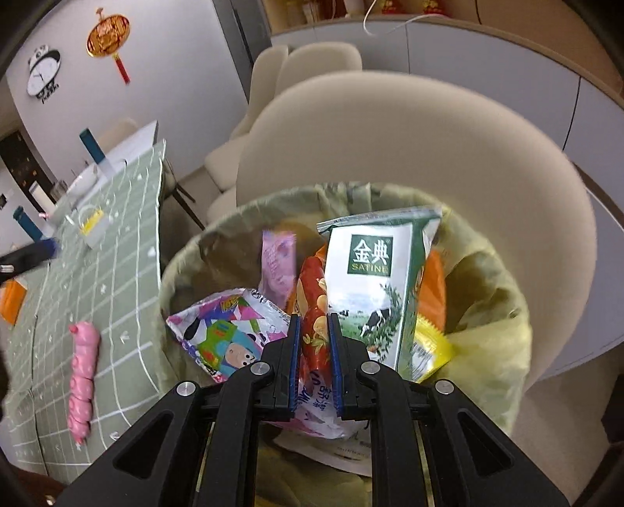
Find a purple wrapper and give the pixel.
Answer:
(277, 268)

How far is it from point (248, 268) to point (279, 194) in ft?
0.205

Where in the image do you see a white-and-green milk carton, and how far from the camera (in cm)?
[370, 281], 12.8 cm

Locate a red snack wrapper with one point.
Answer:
[314, 331]

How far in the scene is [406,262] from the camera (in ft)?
0.405

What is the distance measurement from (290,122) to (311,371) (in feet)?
0.666

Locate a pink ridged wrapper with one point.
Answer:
[82,374]

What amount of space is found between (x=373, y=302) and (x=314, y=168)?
134 mm

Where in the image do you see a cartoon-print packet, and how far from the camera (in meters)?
(229, 331), 0.124 meters

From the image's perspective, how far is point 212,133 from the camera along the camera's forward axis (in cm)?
174.5

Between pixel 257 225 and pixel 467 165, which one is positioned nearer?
pixel 467 165

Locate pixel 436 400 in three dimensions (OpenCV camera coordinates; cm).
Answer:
(3.9, 4.4, 6.0)

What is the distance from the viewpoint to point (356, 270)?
5.26 inches

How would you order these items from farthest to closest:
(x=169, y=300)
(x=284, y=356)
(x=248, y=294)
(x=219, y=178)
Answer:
1. (x=219, y=178)
2. (x=248, y=294)
3. (x=169, y=300)
4. (x=284, y=356)

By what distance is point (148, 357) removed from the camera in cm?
16.6

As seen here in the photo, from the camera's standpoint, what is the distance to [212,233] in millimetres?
157

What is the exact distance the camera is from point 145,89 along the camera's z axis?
1.139 m

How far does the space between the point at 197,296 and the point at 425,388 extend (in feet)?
0.437

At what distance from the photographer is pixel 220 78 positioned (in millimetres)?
1420

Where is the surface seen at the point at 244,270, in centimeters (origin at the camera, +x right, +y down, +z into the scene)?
(-5.1, 0.6, 17.5)

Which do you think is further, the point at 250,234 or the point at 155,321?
the point at 250,234

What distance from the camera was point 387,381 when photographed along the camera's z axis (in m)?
0.071
